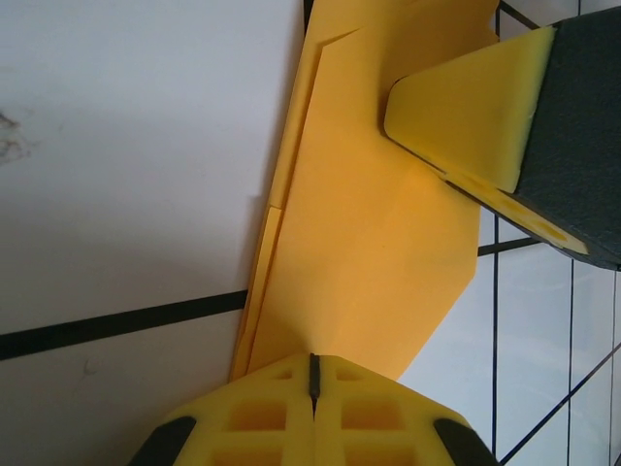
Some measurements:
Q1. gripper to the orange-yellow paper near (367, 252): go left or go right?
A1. right

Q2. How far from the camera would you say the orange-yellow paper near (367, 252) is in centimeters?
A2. approx. 10.9 cm

